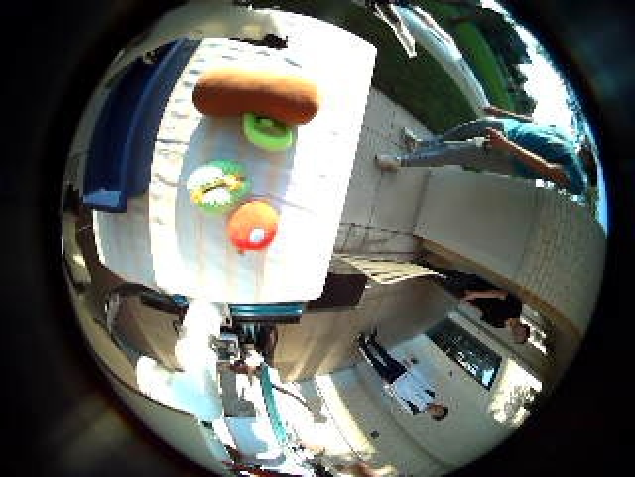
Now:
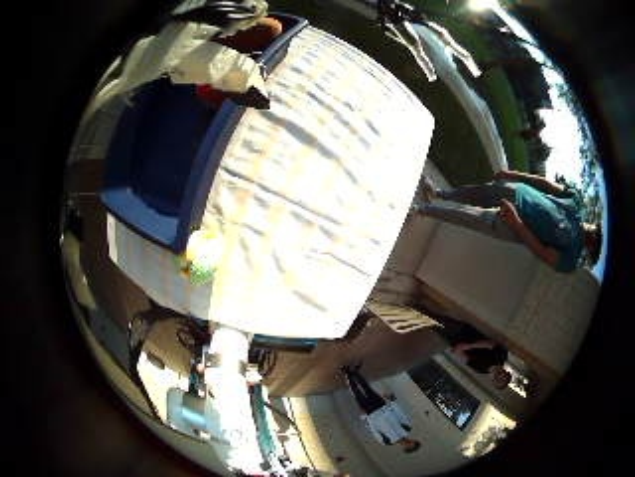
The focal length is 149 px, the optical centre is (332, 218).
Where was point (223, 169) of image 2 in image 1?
[157, 141]
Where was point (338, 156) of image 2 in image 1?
hidden
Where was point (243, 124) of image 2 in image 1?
[170, 101]
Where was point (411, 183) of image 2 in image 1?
[355, 108]
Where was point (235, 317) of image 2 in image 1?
[197, 285]
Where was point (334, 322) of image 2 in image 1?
[302, 280]
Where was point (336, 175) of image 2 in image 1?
hidden
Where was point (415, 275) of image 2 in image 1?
[413, 232]
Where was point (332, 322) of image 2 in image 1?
[299, 280]
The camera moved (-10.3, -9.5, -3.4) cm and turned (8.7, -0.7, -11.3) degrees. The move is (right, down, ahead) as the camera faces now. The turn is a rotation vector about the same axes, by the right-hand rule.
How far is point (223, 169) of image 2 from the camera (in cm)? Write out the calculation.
In image 1: (157, 141)
Lens distortion: too large to triangulate
Estimated depth: about 20.3 cm
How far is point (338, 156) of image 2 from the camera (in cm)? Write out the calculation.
In image 1: hidden, so can't triangulate
Estimated depth: about 26.7 cm
